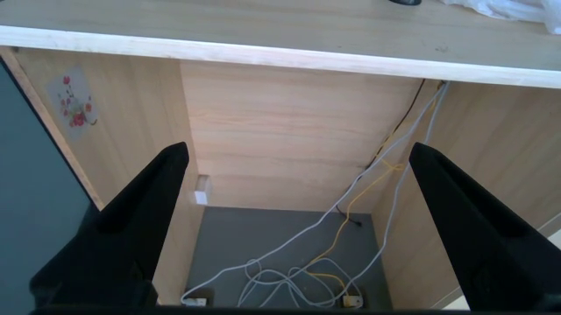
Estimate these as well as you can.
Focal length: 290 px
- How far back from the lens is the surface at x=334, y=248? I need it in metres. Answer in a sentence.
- In this image, the depth of the surface at x=334, y=248 is roughly 1.183 metres.
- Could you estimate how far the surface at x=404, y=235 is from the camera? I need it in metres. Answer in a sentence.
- The surface at x=404, y=235 is at a depth of 1.009 metres.
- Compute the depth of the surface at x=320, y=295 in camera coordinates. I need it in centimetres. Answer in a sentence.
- The z-distance from the camera to the surface at x=320, y=295 is 106.9 centimetres.
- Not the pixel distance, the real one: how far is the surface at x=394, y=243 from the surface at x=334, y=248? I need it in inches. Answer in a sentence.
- The segment joining the surface at x=394, y=243 and the surface at x=334, y=248 has a length of 9.1 inches.
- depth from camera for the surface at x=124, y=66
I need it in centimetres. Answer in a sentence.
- From where the picture was taken, the surface at x=124, y=66 is about 50.4 centimetres away.
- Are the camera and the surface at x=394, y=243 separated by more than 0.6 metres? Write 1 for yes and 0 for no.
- 1
